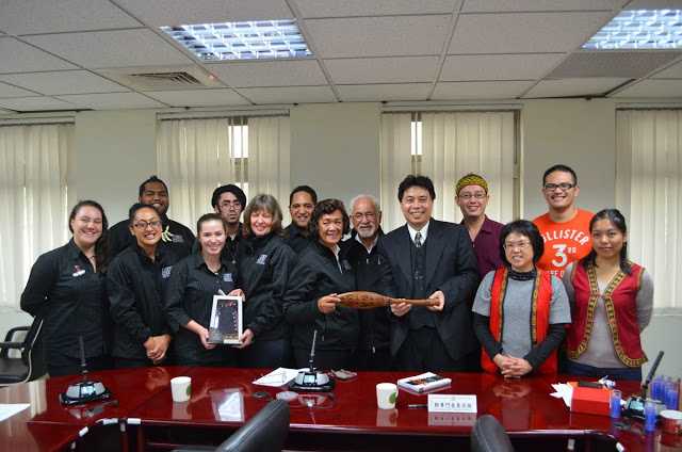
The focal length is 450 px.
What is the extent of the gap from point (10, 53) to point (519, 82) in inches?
159

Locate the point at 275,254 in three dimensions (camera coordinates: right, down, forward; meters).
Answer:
(-0.43, 0.18, 2.93)

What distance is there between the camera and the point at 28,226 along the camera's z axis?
5254 mm

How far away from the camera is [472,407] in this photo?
74.1 inches

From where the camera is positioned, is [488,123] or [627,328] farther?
[488,123]

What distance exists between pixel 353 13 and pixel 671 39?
2.29 m

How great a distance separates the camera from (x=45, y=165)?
525 cm

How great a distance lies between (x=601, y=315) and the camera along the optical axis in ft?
7.70

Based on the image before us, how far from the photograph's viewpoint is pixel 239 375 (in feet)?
7.79

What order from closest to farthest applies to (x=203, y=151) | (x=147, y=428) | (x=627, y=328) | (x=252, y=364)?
(x=147, y=428)
(x=627, y=328)
(x=252, y=364)
(x=203, y=151)

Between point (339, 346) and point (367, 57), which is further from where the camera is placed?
point (367, 57)

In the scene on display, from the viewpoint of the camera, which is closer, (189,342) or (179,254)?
(189,342)

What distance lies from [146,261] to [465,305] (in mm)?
2004

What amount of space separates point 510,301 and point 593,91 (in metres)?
3.06

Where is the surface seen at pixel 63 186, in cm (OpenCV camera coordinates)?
(-324, -47, 525)

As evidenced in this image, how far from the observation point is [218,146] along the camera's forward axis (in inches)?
199

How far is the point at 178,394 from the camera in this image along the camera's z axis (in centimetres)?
203

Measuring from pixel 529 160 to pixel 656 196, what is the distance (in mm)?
1389

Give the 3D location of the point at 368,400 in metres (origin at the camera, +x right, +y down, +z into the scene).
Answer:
(0.12, 0.78, 2.02)

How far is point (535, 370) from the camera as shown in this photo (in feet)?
7.72

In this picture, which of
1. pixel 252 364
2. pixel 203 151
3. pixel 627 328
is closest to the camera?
pixel 627 328

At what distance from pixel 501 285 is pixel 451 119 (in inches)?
111

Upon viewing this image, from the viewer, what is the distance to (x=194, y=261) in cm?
279
